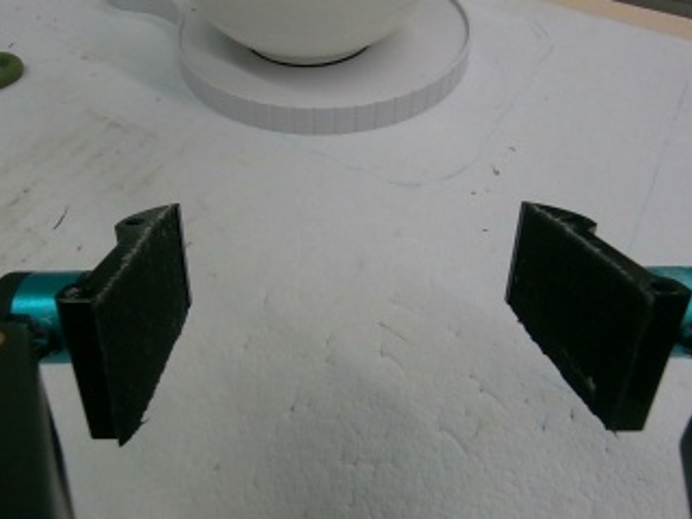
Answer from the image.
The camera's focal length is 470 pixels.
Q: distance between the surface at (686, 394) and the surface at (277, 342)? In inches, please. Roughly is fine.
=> Roughly 5 inches.
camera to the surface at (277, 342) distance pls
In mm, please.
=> Roughly 161 millimetres.
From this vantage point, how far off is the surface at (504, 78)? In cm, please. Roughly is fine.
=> Roughly 26 centimetres.
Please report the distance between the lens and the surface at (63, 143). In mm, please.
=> Roughly 221 millimetres.
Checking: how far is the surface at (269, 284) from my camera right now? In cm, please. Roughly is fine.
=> Roughly 17 centimetres.
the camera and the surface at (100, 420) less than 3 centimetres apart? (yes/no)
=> No.
